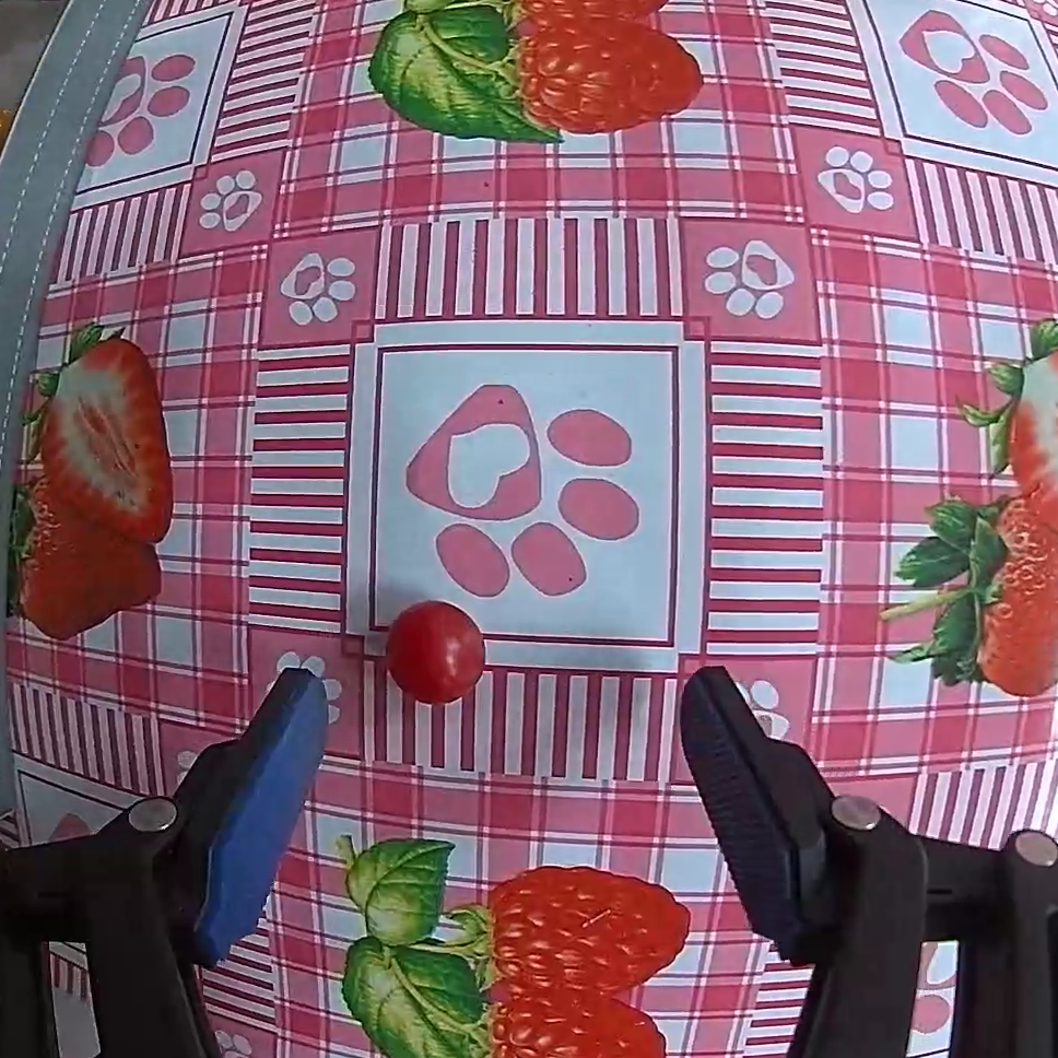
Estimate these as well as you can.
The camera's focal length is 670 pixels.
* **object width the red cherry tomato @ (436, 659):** 1.9 cm.
